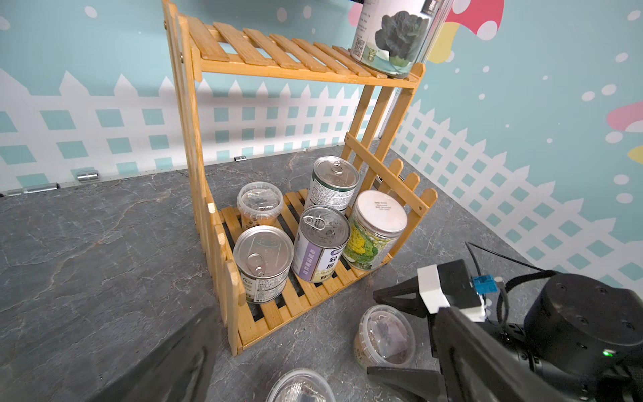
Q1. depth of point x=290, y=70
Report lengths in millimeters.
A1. 198

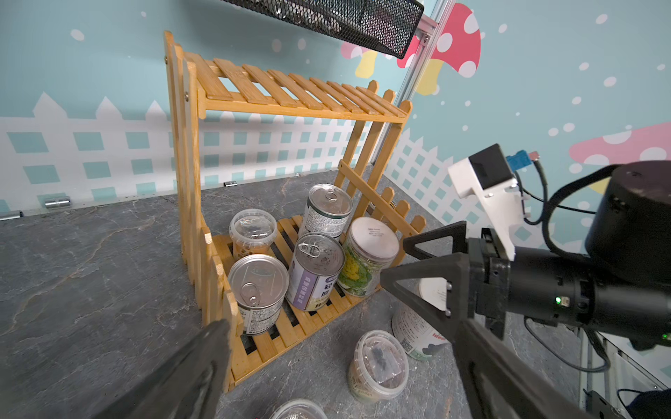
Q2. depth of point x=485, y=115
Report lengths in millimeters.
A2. 661

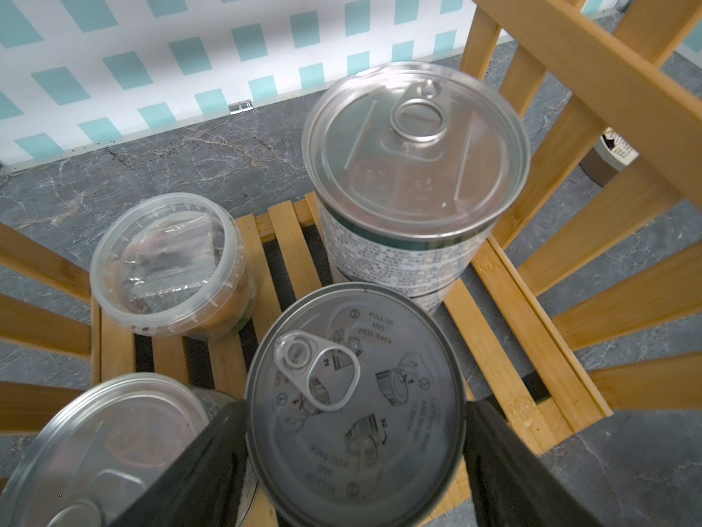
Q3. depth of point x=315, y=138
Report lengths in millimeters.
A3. 103

